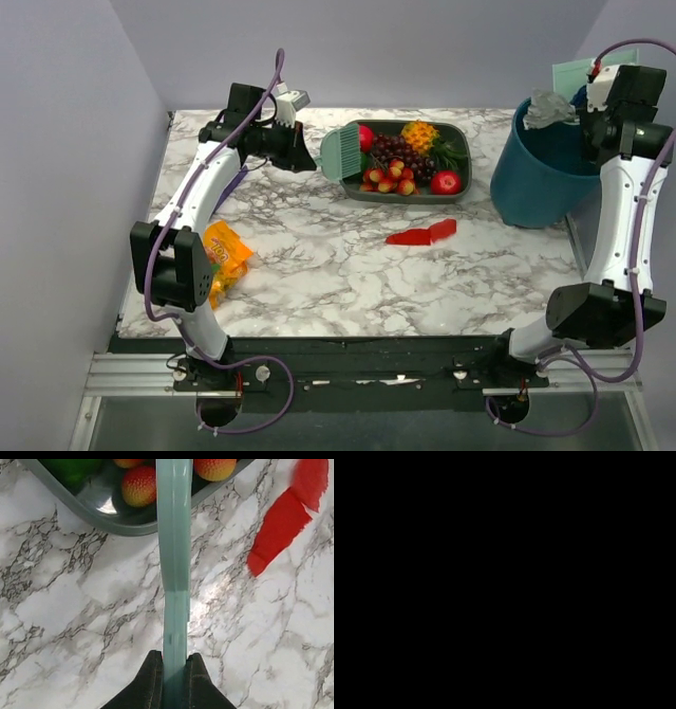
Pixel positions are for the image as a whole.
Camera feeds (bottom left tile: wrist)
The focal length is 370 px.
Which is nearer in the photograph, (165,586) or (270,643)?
(165,586)

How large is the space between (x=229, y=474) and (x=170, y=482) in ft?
0.725

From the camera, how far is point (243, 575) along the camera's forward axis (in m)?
0.404

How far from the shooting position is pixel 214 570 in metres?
0.391

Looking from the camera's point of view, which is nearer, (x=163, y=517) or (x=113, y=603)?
(x=163, y=517)

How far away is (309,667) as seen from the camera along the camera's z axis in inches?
16.86

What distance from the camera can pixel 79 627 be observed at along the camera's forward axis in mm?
335

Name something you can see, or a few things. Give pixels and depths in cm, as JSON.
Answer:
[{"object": "mint-green brush", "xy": [174, 526], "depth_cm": 11.3}]

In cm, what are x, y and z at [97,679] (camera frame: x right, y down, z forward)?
(-6.4, 8.8, 33.6)

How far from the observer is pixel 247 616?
1.317ft

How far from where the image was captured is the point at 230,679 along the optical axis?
0.387m

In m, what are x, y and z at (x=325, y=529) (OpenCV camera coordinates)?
(0.199, -0.069, 0.455)

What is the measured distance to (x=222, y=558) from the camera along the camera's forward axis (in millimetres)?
396

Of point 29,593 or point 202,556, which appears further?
point 202,556

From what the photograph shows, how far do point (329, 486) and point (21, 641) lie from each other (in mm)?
401

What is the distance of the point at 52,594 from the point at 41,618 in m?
0.023

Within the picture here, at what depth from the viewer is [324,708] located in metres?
0.432

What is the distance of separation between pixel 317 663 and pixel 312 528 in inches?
6.57
